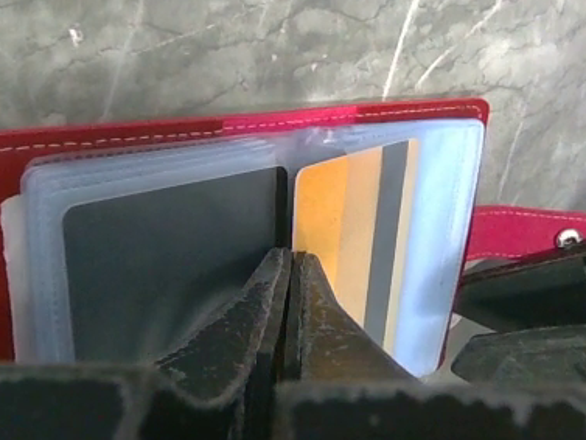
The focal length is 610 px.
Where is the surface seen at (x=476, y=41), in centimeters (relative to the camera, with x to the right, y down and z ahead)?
(5.9, -5.7, 19.0)

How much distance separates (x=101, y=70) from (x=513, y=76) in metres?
0.146

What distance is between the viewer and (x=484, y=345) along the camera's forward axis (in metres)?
0.182

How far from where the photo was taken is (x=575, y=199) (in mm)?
269

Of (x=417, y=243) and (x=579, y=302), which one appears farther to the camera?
(x=579, y=302)

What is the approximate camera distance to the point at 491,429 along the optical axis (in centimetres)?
3.3

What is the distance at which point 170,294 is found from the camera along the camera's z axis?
138 millimetres

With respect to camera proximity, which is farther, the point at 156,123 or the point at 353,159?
the point at 353,159

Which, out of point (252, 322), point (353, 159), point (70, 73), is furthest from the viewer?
point (353, 159)

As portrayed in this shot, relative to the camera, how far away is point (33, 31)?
11.3cm

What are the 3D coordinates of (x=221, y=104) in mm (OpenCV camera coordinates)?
(-17, -27, 142)

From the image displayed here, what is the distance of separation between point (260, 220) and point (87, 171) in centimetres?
4.4

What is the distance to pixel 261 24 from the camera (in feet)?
0.463

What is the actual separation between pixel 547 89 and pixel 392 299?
0.344 feet

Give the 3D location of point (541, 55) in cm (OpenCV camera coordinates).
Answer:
(9.1, -6.0, 21.5)

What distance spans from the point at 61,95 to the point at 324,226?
0.071 m

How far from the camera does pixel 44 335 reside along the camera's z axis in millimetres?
123

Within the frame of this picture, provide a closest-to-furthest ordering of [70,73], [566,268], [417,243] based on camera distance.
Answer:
[70,73], [417,243], [566,268]

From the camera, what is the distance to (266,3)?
14.0cm

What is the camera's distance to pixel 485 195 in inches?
8.75

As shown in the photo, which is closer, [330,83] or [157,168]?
[157,168]

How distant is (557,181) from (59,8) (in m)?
0.210

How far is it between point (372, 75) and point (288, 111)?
0.030 metres
